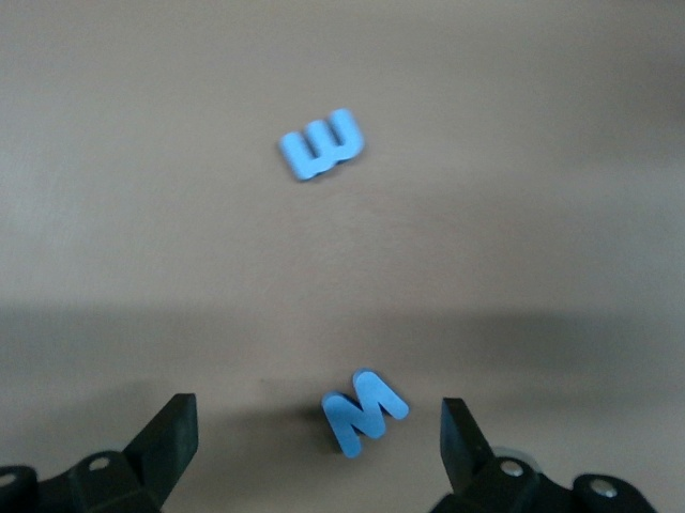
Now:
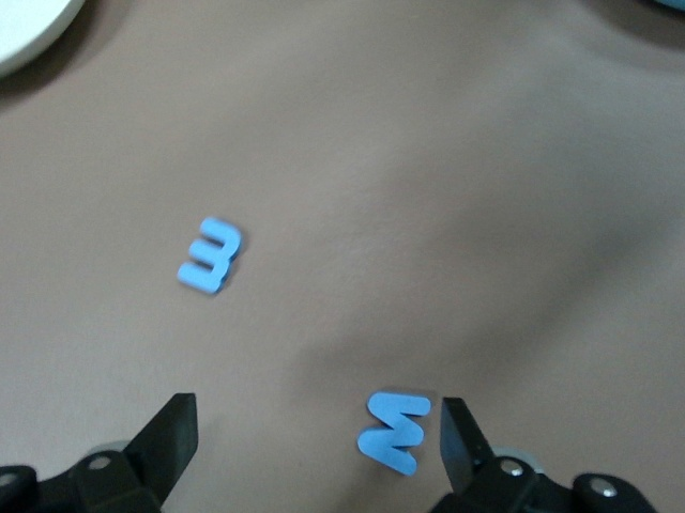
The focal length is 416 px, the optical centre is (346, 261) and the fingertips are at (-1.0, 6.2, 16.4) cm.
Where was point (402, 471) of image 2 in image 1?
[344, 450]
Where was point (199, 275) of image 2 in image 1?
[301, 153]
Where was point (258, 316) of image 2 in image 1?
[319, 230]
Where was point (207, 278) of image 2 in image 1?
[305, 162]
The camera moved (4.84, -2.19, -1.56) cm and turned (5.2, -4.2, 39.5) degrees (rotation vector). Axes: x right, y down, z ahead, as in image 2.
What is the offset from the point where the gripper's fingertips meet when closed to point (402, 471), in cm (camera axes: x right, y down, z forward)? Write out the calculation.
In image 1: (344, 450)
Lens distortion: small
With the camera's turn undone = (344, 450) rotated by (-5.2, 4.2, -39.5) degrees = (514, 442)
Shift in x = 514 - 402 = 112 px
Pixels from centre = 514 - 346 = 168 px
Depth = (focal length × move right - pixels from centre × move ahead) / shift = (416 × 4.84 - 168 × (-1.56)) / 112 = (2013.44 - (-262.08)) / 112 = 2275.52 / 112 = 20.3 cm
Right of the camera ≈ 2.8 cm
Down from the camera ≈ 10.4 cm
Offset = (right, down, depth) - fingertips = (2.8, 10.4, 20.3) - (-1.0, 6.2, 16.4) = (3.8, 4.2, 3.9) cm
Between the fingers? no
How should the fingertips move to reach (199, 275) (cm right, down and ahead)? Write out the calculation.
In image 1: (301, 153)
Lens distortion: small
With the camera's turn undone = (301, 153) rotated by (-5.2, 4.2, -39.5) degrees = (285, 232)
Shift in x = 285 - 199 = 86 px
Pixels from centre = 285 - 346 = -61 px
Depth = (focal length × move right - pixels from centre × move ahead) / shift = (416 × 4.84 - (-61) × (-1.56)) / 86 = (2013.44 - 95.16) / 86 = 1918.28 / 86 = 22.3 cm
Right of the camera = (x - centre x) × depth / focal length = (199 - 346) × 22.3 / 416 = -7.9 cm
Down from the camera = (y - centre y) × depth / focal length = (275 - 261) × 22.3 / 416 = 0.8 cm
Offset = (right, down, depth) - fingertips = (-7.9, 0.8, 22.3) - (-1.0, 6.2, 16.4) = (-6.9, -5.4, 5.9) cm
Between the fingers? no
